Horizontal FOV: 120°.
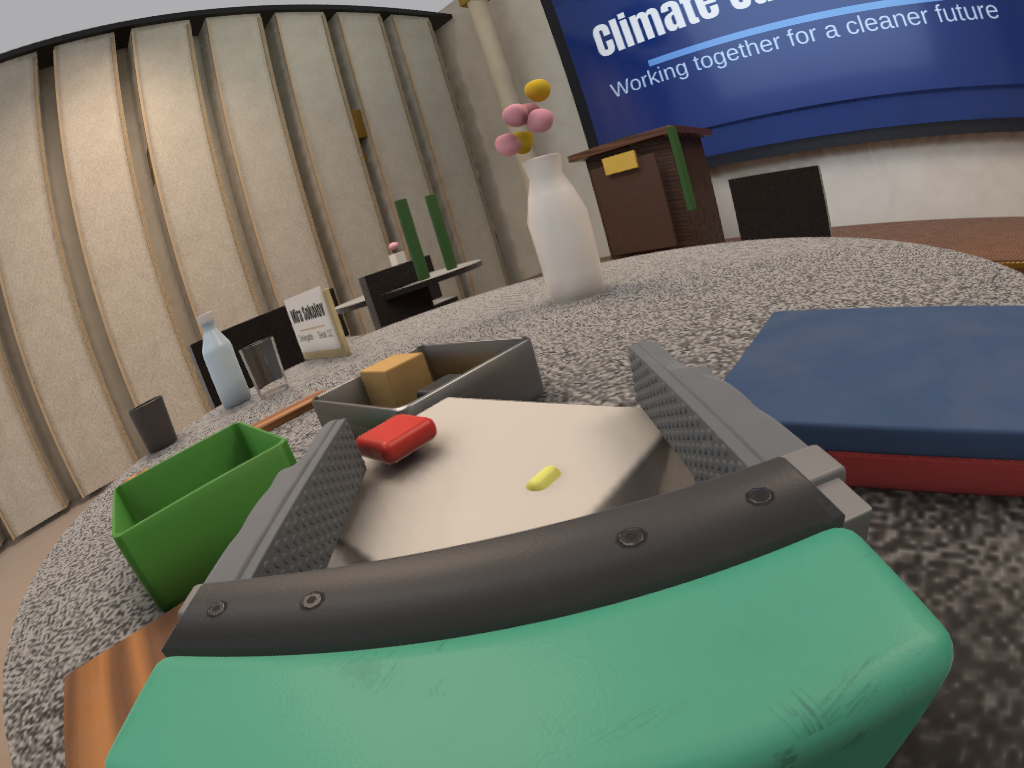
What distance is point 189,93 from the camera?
3.705 m

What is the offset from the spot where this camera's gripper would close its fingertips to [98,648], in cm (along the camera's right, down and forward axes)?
(-24.8, 15.4, 0.7)

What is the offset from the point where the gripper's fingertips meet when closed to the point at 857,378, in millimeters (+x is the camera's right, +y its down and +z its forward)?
(180, -13, 16)

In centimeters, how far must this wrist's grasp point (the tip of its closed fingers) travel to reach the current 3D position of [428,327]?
79.7

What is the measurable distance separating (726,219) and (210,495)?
582.8 centimetres

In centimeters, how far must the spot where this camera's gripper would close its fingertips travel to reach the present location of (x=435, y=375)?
33.0

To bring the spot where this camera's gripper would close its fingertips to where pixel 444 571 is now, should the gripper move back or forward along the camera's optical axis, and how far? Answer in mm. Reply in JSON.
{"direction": "back", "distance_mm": 116}

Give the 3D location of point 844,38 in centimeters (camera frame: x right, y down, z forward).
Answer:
(319.6, -332.1, 307.4)

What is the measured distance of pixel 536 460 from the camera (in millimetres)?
168

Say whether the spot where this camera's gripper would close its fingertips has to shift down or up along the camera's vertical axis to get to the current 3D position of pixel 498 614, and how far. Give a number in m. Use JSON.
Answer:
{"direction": "down", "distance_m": 0.020}

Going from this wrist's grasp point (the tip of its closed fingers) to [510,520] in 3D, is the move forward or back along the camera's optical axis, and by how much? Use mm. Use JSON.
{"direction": "back", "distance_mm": 48}

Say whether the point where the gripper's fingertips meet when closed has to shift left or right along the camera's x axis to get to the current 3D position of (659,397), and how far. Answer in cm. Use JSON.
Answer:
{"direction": "right", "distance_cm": 5.4}

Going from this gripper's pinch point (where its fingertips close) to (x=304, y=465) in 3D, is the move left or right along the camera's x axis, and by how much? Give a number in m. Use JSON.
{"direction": "left", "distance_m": 0.059}

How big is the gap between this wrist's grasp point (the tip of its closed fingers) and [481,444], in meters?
0.017

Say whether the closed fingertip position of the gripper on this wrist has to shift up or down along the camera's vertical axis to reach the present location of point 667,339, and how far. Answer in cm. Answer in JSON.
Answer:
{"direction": "up", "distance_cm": 5.3}

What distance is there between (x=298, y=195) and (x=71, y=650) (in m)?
5.516

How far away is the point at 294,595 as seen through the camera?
0.229 feet

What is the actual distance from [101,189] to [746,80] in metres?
6.500

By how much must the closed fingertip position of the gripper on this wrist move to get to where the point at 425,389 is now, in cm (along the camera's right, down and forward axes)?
(-6.3, -0.6, 21.1)

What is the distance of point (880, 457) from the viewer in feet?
0.537
